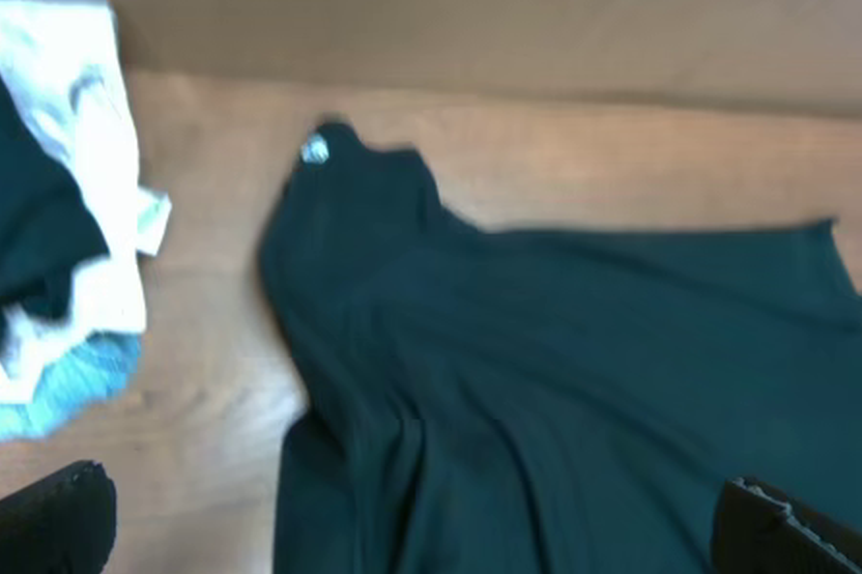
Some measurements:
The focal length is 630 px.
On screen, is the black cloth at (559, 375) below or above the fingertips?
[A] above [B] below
[A] above
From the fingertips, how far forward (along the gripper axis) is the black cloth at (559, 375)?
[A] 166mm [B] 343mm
[B] 343mm
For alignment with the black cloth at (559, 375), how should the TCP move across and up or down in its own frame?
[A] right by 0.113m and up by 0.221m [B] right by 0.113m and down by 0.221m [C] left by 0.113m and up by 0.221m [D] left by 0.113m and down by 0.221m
[B] right by 0.113m and down by 0.221m
